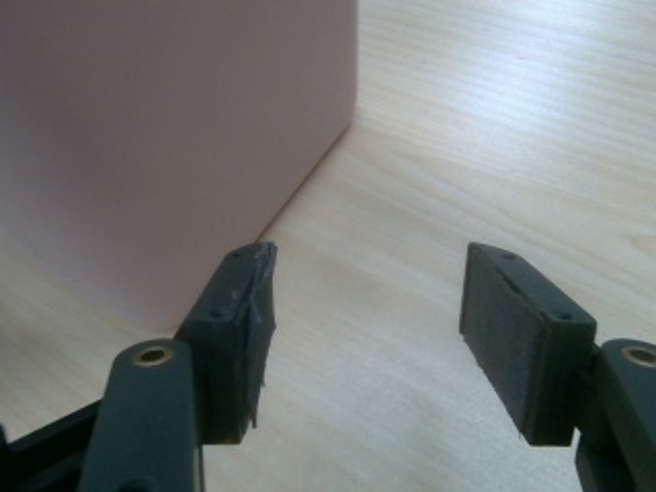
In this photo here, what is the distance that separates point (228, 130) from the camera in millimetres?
135

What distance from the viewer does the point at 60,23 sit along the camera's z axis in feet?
0.27

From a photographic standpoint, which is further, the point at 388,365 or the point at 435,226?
the point at 435,226

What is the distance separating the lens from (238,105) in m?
0.14

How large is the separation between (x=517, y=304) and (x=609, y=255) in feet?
0.39

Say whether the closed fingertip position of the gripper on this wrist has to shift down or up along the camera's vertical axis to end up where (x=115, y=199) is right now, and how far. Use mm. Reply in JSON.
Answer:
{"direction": "up", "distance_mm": 20}

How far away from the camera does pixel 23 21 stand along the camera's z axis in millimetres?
76

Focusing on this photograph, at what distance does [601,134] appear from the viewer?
0.20m

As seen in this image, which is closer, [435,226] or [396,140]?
[435,226]

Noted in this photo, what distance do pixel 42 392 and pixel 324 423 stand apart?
9.9 cm

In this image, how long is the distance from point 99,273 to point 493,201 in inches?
5.88

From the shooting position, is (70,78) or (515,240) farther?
(515,240)

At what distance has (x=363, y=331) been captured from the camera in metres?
0.16

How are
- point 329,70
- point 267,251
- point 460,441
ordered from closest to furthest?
point 267,251
point 460,441
point 329,70

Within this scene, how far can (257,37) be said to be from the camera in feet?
0.42

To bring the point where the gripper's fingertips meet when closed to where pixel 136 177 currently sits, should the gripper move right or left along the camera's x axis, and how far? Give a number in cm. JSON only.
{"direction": "left", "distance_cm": 5.7}

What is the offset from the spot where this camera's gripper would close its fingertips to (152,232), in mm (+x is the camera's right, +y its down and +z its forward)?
(-58, -12, 14)

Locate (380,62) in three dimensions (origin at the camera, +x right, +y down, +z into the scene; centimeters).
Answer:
(2.8, -10.0, 24.1)

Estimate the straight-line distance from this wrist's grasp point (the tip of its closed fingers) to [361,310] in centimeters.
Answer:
5.2

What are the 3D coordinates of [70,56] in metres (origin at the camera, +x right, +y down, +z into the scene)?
(-0.050, -0.037, 0.085)

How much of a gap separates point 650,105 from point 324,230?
17.0 cm

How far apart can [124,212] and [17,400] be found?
0.09 metres

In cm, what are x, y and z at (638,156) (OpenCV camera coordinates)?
(13.7, -3.9, 19.5)

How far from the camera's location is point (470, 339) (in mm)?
102

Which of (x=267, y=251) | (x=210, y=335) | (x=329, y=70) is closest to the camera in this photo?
(x=210, y=335)

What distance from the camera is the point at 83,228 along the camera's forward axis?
0.364 feet

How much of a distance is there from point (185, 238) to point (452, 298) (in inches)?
3.76
